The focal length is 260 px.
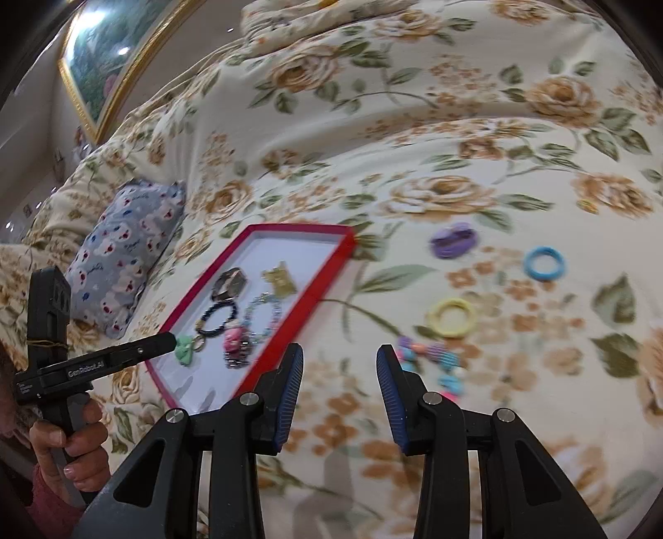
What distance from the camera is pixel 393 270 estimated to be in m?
0.258

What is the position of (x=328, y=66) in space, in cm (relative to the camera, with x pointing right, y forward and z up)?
(-1.7, 40.9, 47.8)

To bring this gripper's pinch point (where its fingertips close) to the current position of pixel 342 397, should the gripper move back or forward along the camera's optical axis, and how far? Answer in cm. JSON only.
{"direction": "forward", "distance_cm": 5.0}

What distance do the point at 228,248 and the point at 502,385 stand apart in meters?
0.408

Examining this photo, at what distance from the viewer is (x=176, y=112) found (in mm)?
553

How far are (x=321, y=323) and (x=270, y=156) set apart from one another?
48.3 centimetres

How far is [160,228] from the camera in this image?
661 mm

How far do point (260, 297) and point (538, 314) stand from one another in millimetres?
301

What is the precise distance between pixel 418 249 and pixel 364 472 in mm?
215

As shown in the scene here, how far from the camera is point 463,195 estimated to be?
0.281m

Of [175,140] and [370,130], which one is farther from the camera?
[175,140]

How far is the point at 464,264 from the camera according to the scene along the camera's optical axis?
0.220 meters

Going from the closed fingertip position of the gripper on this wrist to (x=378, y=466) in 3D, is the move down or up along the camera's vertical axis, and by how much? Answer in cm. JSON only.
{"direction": "down", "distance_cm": 7.7}

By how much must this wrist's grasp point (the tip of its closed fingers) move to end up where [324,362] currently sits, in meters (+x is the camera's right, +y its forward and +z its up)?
(-0.012, 0.083, -0.031)

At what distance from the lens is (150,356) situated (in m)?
0.169

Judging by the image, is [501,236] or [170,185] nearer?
[501,236]

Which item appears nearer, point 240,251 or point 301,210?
point 240,251

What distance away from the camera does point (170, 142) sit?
617 mm

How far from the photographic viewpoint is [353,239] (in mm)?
303

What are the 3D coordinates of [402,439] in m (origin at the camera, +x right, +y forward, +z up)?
(0.020, 0.066, -0.048)

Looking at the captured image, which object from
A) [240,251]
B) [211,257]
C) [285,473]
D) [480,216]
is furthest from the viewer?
[211,257]

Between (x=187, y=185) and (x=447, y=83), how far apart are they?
2.619 feet

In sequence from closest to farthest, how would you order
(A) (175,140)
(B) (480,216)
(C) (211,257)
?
(B) (480,216) < (C) (211,257) < (A) (175,140)

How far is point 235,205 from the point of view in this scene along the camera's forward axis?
60.3 centimetres

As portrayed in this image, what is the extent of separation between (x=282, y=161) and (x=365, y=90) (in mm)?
259

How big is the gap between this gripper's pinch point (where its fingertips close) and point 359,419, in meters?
0.068

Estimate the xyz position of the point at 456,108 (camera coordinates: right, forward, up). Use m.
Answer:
(0.239, 0.380, 0.350)
